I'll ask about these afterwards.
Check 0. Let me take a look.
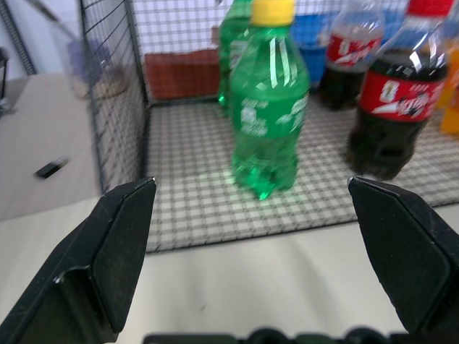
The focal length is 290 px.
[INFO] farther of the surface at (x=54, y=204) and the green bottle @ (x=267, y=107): surface at (x=54, y=204)
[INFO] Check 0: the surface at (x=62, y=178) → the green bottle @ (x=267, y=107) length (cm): 23
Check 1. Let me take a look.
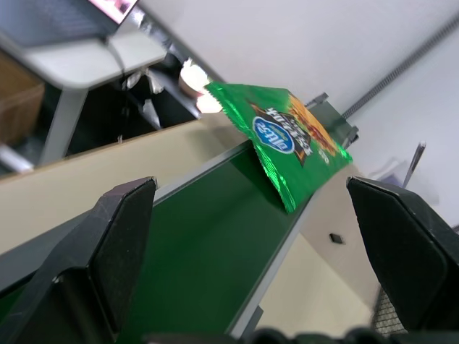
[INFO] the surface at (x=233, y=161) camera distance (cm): 25
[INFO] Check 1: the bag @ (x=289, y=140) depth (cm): 30
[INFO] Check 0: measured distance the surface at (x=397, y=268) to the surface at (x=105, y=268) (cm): 7
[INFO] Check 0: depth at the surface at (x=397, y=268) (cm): 8
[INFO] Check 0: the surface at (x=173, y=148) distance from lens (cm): 34
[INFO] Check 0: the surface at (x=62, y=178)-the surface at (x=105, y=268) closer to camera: surface at (x=105, y=268)
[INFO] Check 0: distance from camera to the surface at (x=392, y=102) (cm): 23
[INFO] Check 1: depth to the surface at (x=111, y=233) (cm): 7
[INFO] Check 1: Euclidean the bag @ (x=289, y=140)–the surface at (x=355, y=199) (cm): 20
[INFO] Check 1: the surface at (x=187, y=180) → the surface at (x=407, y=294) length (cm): 15
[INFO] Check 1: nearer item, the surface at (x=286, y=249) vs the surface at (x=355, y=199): surface at (x=355, y=199)
